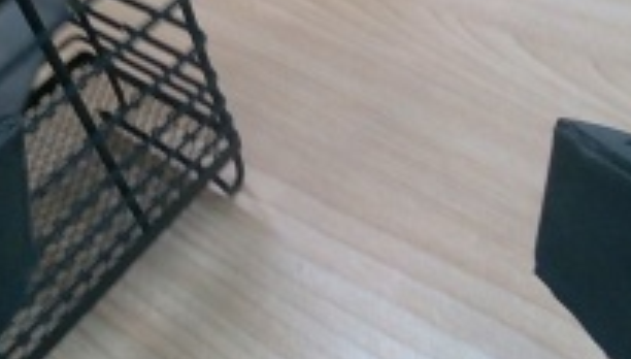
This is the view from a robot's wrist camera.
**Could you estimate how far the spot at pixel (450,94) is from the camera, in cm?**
25.6 centimeters.

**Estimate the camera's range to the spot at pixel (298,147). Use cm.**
24.8 centimeters.

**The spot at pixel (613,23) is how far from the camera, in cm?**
26.9 centimeters.

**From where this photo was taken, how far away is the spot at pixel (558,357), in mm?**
198 millimeters.

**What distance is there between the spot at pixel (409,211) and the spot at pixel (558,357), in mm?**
60 millimeters.

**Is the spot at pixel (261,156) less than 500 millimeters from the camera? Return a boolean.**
True

